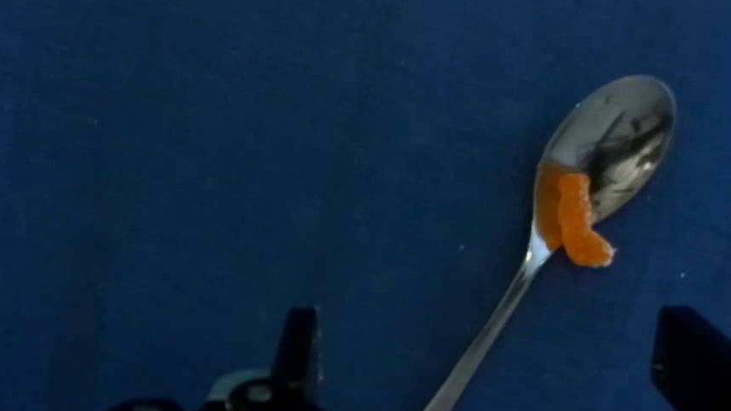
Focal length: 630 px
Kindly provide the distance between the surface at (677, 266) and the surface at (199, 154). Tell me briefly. Roughly 16.8 cm in a straight line.
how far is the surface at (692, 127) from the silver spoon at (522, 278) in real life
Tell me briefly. Somewhere around 7.6 cm.
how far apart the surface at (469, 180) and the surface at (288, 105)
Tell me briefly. approx 6.6 cm
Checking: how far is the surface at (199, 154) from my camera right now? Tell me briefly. Roughly 21.4 cm from the viewpoint.
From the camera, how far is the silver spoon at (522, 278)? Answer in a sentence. Its depth is about 21.4 cm.
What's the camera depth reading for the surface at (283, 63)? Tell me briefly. 21.2 cm, roughly.
